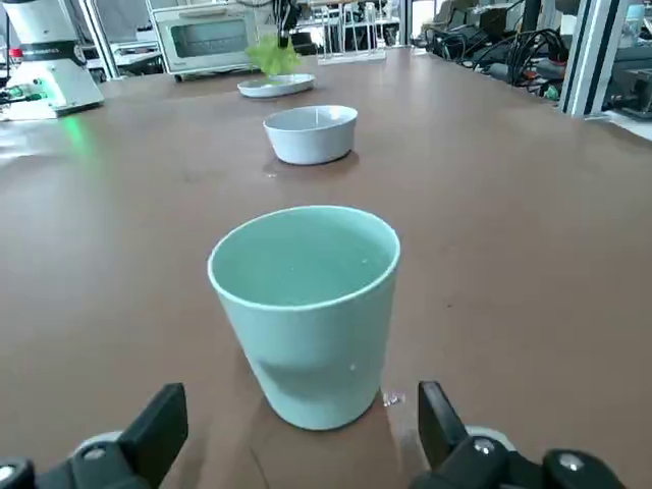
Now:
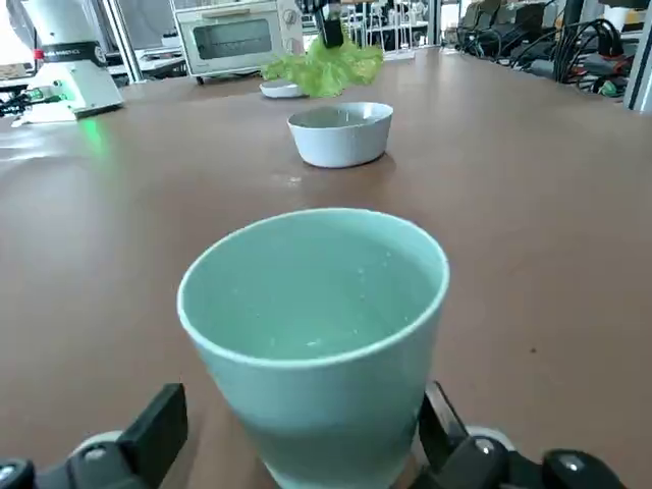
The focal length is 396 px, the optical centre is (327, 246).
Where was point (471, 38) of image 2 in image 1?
[438, 39]
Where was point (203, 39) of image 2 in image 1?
[180, 37]
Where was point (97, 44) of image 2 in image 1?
[76, 43]
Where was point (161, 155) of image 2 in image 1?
[146, 153]
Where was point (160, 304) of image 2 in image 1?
[158, 280]
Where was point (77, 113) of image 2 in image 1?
[58, 111]
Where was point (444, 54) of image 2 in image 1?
[414, 55]
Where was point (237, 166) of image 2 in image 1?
[219, 163]
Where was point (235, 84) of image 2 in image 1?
[213, 81]
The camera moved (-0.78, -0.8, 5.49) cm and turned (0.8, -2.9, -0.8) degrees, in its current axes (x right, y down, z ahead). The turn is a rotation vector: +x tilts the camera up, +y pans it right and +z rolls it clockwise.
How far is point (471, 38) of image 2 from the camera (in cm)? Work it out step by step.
Same point in image 1: (438, 39)
Lens distortion: small
With the camera's turn undone = (438, 39) rotated by (-0.8, 2.9, 0.8) degrees = (462, 45)
Disparity in x = 462 - 471 = -9 px, too small to triangulate
Depth ~ 116.0 cm
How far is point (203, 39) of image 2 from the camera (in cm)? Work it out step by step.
Same point in image 1: (180, 37)
Lens distortion: small
With the camera's turn undone = (180, 37) rotated by (-0.8, 2.9, 0.8) degrees = (206, 46)
Disparity in y = 46 - 39 = 7 px, too small to triangulate
Depth ~ 117.1 cm
